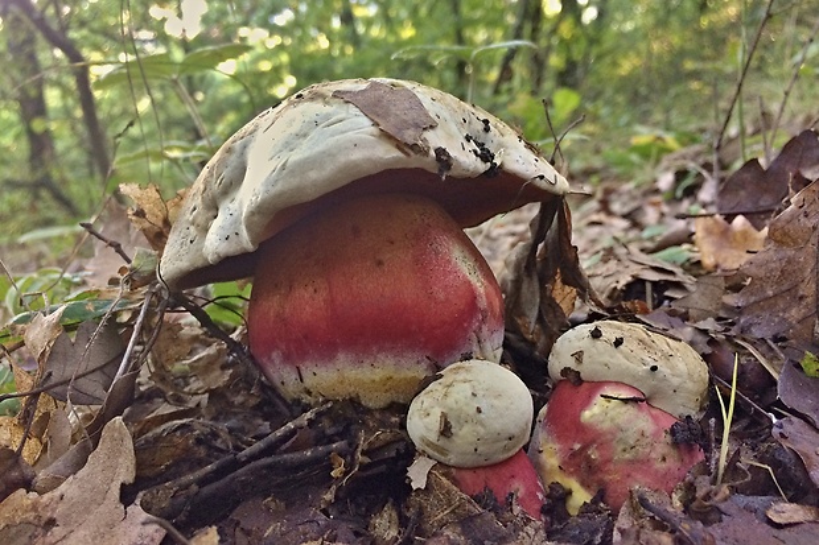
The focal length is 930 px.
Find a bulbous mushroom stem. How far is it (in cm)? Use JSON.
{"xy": [371, 300], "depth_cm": 38.4}
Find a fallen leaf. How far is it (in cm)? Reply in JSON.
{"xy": [544, 280], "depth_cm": 48.1}
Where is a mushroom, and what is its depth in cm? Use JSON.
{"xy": [357, 234], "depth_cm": 39.4}
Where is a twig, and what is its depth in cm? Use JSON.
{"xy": [247, 451], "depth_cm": 37.7}
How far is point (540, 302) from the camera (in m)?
0.475
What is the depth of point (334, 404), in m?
0.399
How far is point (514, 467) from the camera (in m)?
0.364
